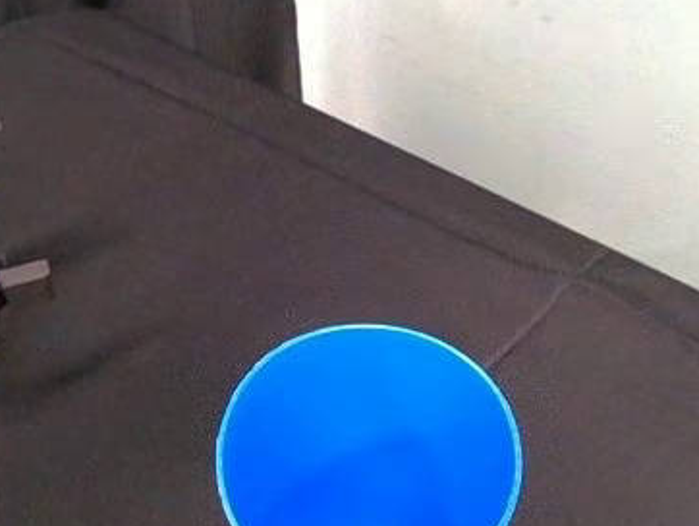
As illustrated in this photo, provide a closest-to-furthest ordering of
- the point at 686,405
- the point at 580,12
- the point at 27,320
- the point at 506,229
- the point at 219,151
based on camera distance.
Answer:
1. the point at 686,405
2. the point at 27,320
3. the point at 506,229
4. the point at 219,151
5. the point at 580,12

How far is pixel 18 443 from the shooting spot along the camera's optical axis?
1.155ft

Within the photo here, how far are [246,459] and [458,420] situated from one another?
48 millimetres

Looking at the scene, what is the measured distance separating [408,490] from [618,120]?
607mm

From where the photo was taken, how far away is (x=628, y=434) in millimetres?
349

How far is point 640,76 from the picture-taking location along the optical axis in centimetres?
68.0

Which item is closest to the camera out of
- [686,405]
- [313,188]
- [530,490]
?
[530,490]

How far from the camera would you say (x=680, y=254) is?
0.73 meters

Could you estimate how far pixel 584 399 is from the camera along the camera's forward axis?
36.5 cm

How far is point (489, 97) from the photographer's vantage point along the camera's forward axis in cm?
81.3

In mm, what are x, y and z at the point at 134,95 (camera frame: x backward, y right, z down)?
(-617, -174, -134)

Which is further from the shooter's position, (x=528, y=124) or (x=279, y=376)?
(x=528, y=124)

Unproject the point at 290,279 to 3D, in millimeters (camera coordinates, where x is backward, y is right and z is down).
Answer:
(-439, -34, 10)

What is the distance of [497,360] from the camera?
38.7cm

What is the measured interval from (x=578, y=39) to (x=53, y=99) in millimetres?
461

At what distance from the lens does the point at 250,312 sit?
1.372 feet

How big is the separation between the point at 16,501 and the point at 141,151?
0.29m

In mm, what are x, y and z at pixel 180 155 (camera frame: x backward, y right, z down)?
(-545, -121, -76)

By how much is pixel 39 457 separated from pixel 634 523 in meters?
0.27

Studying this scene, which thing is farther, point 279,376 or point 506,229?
point 506,229

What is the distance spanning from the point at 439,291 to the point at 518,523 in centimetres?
14.8

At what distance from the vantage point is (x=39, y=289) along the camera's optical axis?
290 mm

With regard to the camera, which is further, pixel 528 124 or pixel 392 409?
pixel 528 124
